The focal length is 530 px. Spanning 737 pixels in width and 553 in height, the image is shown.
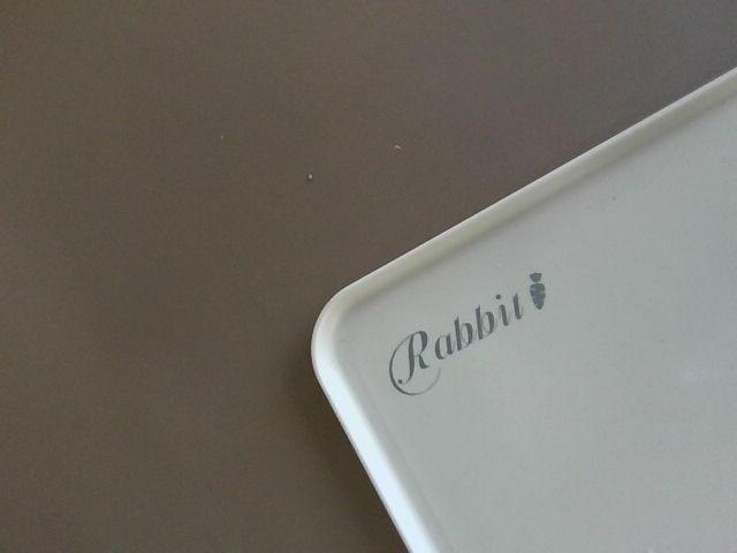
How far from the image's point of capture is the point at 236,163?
0.906 feet

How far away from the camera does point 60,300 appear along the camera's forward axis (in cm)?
29.3

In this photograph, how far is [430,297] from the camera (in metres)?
0.26

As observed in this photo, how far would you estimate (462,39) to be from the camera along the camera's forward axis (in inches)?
10.14

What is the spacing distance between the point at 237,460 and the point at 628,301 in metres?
0.21

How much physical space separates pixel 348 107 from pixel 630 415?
0.20 m

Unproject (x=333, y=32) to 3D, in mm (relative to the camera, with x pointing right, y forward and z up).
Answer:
(-18, 267, 122)

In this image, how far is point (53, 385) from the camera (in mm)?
294

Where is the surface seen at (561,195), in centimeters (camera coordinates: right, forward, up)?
(8.9, 24.9, 3.7)

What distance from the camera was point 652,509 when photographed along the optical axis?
0.800 feet

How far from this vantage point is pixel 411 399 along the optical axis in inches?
10.29

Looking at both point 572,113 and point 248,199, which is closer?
point 572,113

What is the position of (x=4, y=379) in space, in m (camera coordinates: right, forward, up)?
(-0.206, 0.299, -0.059)

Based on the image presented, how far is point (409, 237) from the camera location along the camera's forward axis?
0.26 meters

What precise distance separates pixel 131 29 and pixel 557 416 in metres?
0.29

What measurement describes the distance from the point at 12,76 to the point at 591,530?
0.39 m

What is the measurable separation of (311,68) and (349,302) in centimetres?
12.0

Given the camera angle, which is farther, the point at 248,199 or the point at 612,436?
the point at 248,199

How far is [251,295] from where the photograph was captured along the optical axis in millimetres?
276

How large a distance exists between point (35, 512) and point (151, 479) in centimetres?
7.5
